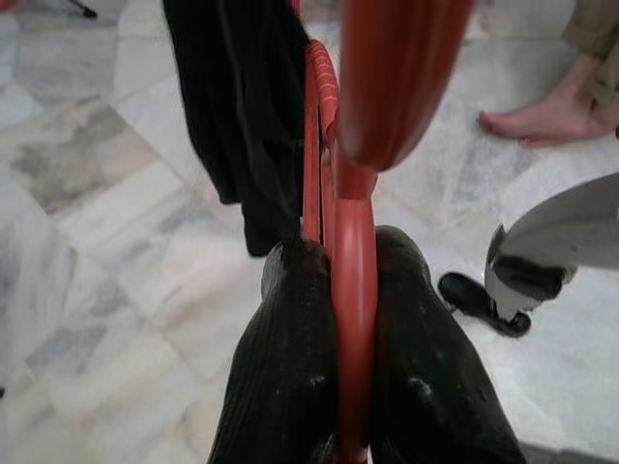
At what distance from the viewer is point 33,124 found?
1051 millimetres

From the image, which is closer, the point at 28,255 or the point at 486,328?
the point at 486,328

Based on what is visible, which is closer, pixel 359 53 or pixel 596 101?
pixel 359 53

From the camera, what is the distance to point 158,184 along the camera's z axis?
96.3 centimetres

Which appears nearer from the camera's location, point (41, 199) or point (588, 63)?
point (588, 63)

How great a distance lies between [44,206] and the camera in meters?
0.97

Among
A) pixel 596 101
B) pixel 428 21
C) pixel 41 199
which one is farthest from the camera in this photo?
pixel 41 199

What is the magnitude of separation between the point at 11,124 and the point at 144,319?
692 millimetres

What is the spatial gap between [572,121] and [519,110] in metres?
0.11

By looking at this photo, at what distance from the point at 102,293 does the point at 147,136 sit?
0.41 metres

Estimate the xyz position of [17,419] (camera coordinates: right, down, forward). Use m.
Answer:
(-0.633, 0.399, 0.831)

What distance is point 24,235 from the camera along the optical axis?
3.134 feet

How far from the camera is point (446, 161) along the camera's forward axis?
36.67 inches

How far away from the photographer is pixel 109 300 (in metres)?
0.89

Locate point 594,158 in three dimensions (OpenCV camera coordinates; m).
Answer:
(0.648, -0.172, 0.896)

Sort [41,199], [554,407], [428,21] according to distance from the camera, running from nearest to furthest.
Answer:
1. [428,21]
2. [554,407]
3. [41,199]

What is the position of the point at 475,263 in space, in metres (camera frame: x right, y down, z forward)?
(0.347, 0.067, 0.837)

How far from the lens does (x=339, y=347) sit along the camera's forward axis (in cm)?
6.4

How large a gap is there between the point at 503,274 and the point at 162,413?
0.72 m

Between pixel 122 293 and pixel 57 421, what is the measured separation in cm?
29.0

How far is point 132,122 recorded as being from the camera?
3.352 feet

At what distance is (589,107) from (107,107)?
3.857 feet

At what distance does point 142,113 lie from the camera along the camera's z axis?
3.370 feet
